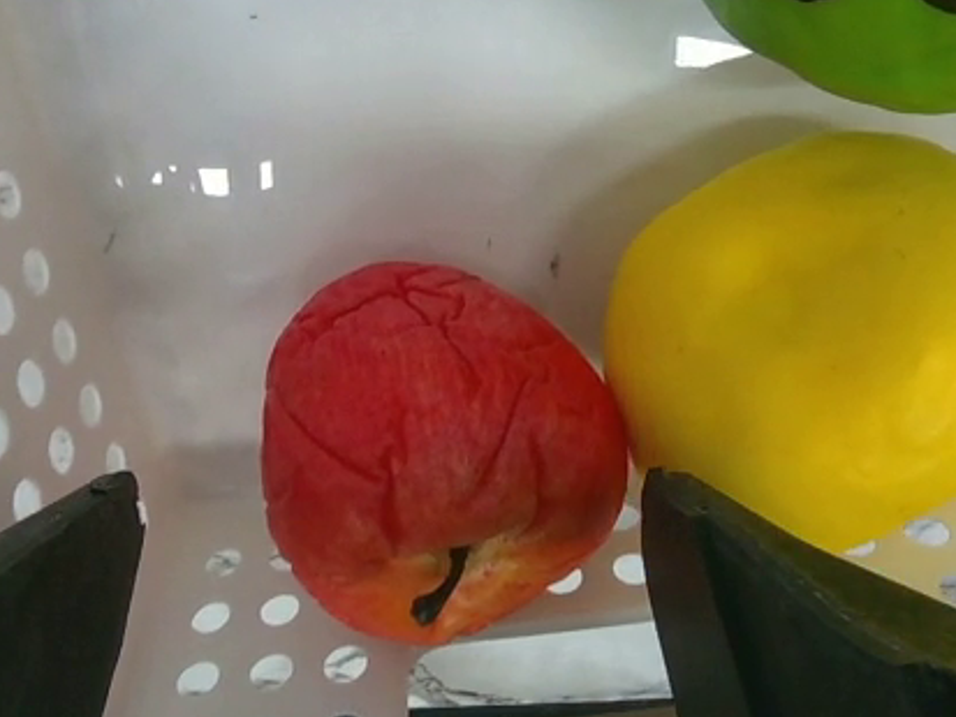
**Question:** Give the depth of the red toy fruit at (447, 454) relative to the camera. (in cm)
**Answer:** 13.9

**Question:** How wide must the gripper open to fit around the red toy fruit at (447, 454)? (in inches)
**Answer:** 2.3

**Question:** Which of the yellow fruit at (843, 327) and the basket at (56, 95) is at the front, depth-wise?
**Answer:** yellow fruit

